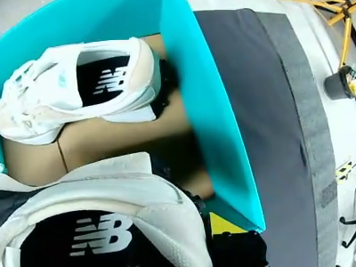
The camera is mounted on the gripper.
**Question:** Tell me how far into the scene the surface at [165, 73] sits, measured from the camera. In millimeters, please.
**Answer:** About 269 mm from the camera.

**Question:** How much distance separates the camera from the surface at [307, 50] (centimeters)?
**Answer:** Roughly 121.8 cm.

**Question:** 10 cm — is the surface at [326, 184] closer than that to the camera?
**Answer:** no

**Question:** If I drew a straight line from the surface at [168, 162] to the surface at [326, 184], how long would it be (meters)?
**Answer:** The distance is about 0.350 m.

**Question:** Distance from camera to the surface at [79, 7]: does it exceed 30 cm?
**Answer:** no

